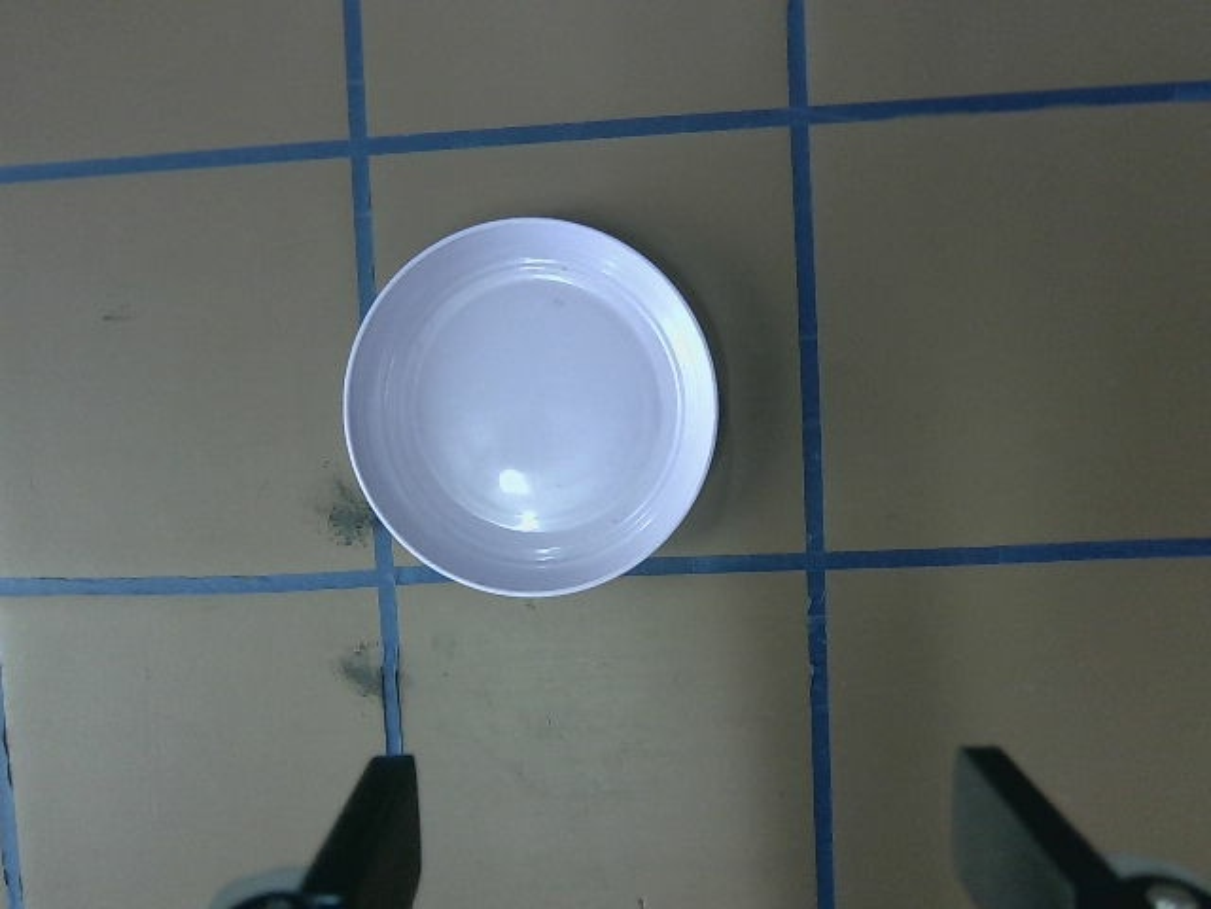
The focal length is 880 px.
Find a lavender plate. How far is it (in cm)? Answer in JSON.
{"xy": [532, 402], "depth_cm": 48.1}
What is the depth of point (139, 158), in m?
0.493
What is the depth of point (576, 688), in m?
0.492
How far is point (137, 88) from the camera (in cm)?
49.1
